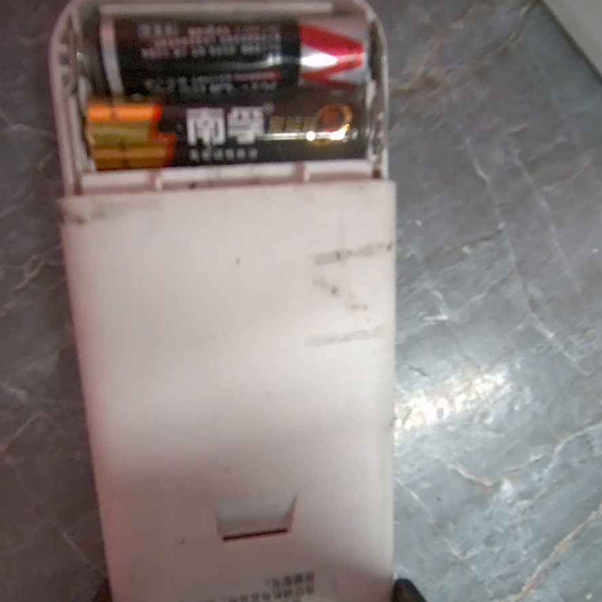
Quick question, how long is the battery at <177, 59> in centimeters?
4.1
